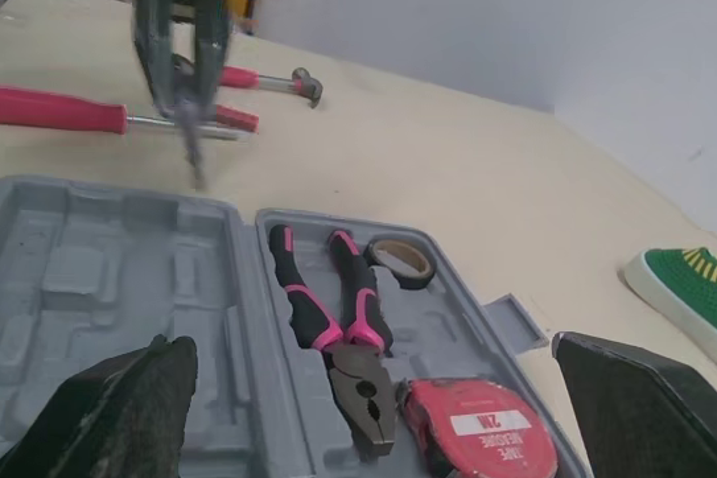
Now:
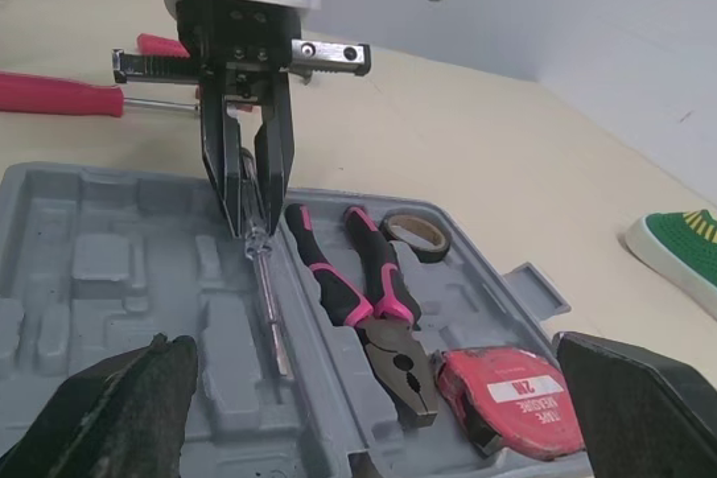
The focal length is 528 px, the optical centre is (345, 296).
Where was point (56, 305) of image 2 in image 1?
[22, 315]
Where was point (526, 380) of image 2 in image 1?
[492, 414]
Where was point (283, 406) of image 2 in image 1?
[236, 426]
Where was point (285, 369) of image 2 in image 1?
[243, 389]
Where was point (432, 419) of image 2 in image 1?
[389, 448]
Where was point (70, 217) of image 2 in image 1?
[53, 229]
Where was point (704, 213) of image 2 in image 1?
[703, 250]
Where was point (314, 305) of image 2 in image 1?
[283, 327]
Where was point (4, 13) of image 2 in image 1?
[24, 31]
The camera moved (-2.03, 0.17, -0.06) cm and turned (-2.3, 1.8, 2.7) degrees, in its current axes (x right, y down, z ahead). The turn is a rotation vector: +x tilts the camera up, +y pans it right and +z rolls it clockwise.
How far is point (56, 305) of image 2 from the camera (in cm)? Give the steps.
Match in image 1: (22, 315)
Lens distortion: small
Corrected for the turn = (22, 315) rotated by (2.3, -1.8, -2.7) degrees = (0, 310)
Disparity in x = 0 − 56 = -56 px
Pixels from centre = 0 − 345 = -345 px
Depth = (focal length × move right − pixels from centre × move ahead) / disparity = (528 × (-2.03) − (-345) × (-0.06)) / (-56) = (-1071.84 − 20.7) / (-56) = -1092.54 / (-56) = 19.5 cm
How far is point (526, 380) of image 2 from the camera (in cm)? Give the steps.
Match in image 1: (492, 414)
Lens distortion: small
Corrected for the turn = (492, 414) rotated by (2.3, -1.8, -2.7) degrees = (478, 385)
Disparity in x = 478 − 526 = -48 px
Pixels from centre = 478 − 345 = 133 px
Depth = (focal length × move right − pixels from centre × move ahead) / disparity = (528 × (-2.03) − 133 × (-0.06)) / (-48) = (-1071.84 − (-7.98)) / (-48) = -1063.86 / (-48) = 22.2 cm
